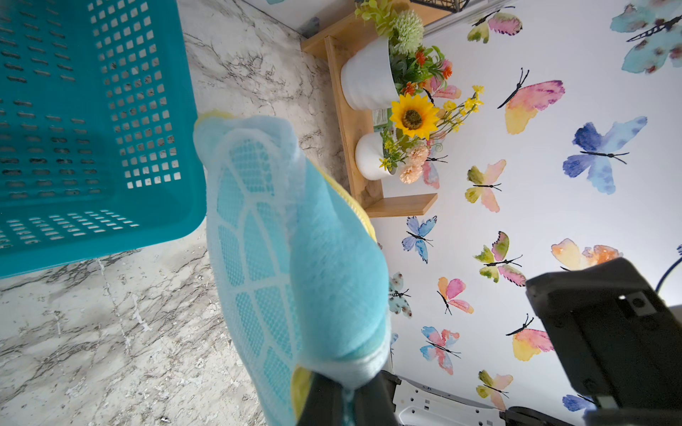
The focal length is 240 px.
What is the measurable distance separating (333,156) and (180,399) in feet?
1.656

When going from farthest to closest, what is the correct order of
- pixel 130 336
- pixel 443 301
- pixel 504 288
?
pixel 443 301 > pixel 504 288 > pixel 130 336

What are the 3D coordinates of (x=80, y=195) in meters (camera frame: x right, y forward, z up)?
(-0.254, 0.230, 0.020)

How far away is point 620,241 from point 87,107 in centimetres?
90.0

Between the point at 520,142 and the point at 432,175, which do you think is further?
the point at 432,175

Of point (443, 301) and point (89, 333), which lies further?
point (443, 301)

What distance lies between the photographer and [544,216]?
0.565 m

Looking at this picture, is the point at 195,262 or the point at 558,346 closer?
the point at 558,346

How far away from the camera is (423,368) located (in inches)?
31.79

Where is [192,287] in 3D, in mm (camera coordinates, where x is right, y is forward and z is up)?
(-199, 314, -86)

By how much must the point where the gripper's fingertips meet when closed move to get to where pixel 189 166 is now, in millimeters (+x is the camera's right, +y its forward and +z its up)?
(-146, 129, 95)

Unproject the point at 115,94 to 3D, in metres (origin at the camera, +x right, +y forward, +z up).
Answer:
(-0.232, 0.242, 0.117)

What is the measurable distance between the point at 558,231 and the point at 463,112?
0.373 m

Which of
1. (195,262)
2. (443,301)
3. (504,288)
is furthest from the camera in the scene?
(443,301)

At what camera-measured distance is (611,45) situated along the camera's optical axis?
46.3 cm

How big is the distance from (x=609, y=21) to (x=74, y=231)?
844 mm

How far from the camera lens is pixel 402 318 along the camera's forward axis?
809mm

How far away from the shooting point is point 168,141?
228 millimetres

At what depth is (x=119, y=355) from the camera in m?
0.251

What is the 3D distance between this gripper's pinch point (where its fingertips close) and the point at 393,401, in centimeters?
52.0

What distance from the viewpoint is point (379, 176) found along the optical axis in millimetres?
536

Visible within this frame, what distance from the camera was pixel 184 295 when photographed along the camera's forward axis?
30.7 cm

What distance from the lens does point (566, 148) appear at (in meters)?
0.522

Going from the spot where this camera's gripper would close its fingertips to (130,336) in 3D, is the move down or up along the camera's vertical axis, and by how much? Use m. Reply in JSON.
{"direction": "down", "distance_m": 0.071}

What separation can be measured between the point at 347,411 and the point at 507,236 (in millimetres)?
686

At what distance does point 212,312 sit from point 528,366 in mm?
791

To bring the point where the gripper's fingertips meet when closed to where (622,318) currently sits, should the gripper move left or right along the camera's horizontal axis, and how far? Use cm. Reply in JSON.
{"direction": "right", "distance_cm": 17.9}
